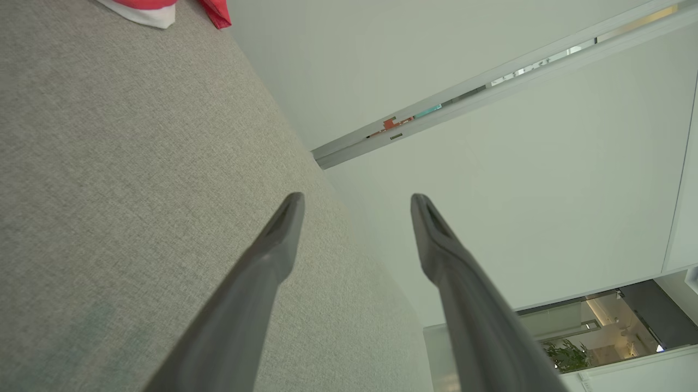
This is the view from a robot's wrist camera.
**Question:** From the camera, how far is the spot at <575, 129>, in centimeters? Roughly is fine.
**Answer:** ~69 centimeters

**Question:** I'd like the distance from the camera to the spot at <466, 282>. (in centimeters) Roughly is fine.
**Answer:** ~7 centimeters

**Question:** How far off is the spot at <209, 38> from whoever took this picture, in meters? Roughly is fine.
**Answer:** ~0.30 meters

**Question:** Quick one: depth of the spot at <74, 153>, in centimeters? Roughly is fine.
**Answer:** ~15 centimeters

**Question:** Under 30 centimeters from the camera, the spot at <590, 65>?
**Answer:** no

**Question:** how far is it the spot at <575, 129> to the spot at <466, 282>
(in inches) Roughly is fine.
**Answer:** ~34 inches

